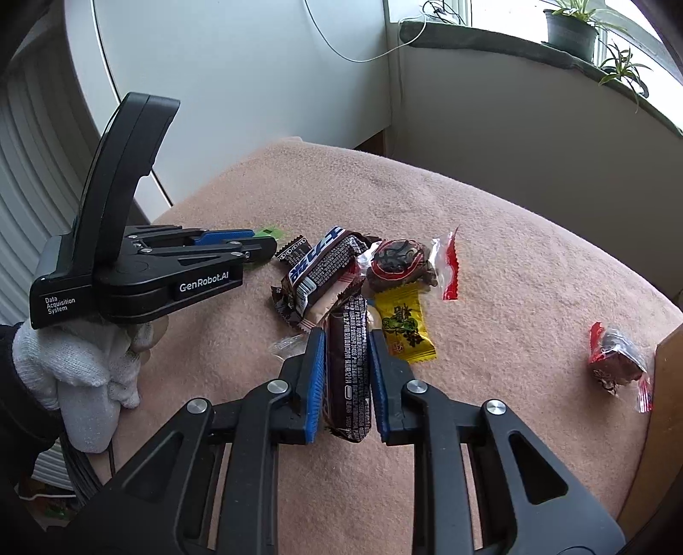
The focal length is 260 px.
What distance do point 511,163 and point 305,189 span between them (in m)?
0.56

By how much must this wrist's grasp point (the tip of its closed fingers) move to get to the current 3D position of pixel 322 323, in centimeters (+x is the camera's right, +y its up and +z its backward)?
(-1.3, 0.4, -2.9)

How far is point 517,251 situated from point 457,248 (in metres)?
0.06

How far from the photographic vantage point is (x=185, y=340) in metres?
0.17

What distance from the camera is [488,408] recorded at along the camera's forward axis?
6.3cm

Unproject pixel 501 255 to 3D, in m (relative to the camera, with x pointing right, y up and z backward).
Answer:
(0.127, 0.011, -0.183)

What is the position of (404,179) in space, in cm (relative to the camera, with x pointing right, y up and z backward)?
(6.2, 9.1, -25.3)

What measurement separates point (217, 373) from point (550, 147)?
2.352 feet

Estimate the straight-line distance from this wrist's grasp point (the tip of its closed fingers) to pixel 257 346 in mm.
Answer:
65

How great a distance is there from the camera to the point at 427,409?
65 millimetres

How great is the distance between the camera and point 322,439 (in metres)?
0.12

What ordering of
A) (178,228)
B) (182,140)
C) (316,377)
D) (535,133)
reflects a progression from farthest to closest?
(535,133) → (182,140) → (178,228) → (316,377)

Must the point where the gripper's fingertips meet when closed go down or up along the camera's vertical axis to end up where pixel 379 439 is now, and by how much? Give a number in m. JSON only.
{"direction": "down", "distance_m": 0.054}

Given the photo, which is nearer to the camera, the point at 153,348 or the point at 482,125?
the point at 153,348

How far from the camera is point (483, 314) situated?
156mm

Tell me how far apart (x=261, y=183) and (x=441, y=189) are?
201 millimetres

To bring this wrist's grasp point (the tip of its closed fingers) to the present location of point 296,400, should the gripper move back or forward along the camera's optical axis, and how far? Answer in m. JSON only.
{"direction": "back", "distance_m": 0.056}

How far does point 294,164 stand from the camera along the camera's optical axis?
0.31 metres

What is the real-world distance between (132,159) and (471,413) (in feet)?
0.50

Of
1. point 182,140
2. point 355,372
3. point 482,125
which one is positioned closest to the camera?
point 355,372

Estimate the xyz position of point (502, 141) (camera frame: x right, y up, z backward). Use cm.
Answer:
(38.6, 31.0, -49.8)

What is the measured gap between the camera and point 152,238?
144 millimetres

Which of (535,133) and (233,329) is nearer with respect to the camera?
(233,329)

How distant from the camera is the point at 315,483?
0.341ft

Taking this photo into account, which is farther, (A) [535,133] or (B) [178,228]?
(A) [535,133]

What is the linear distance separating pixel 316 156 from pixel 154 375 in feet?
0.96

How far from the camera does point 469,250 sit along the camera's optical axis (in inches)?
7.49
